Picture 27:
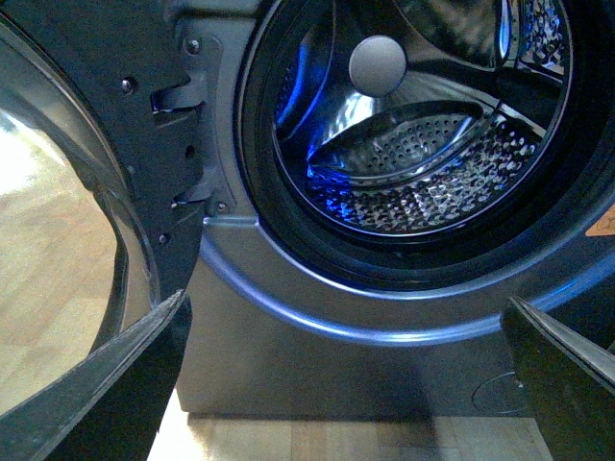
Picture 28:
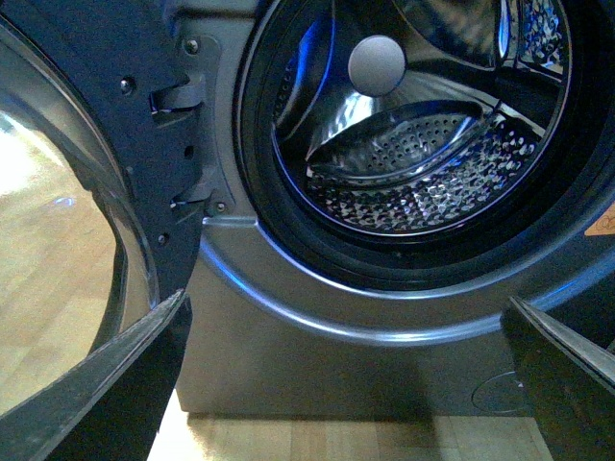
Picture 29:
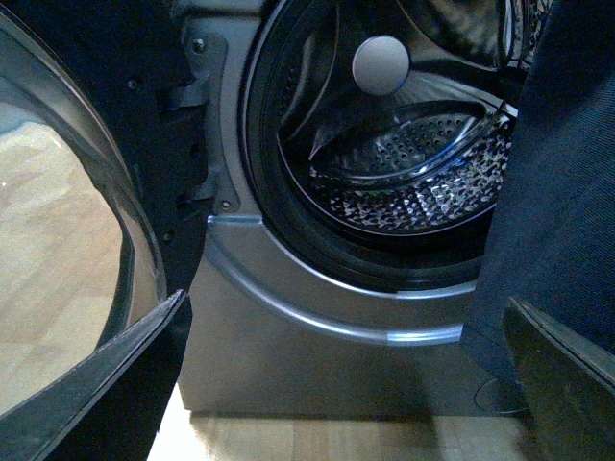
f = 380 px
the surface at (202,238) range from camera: 0.36 m
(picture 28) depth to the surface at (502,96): 0.73 m
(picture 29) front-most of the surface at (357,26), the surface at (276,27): The surface at (276,27)
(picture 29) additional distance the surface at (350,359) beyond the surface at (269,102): 0.18 m
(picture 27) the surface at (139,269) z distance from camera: 0.25 m
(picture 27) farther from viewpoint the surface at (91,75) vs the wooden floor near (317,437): The wooden floor near (317,437)
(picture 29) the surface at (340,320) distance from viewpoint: 0.47 m
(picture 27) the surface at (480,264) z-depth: 0.44 m
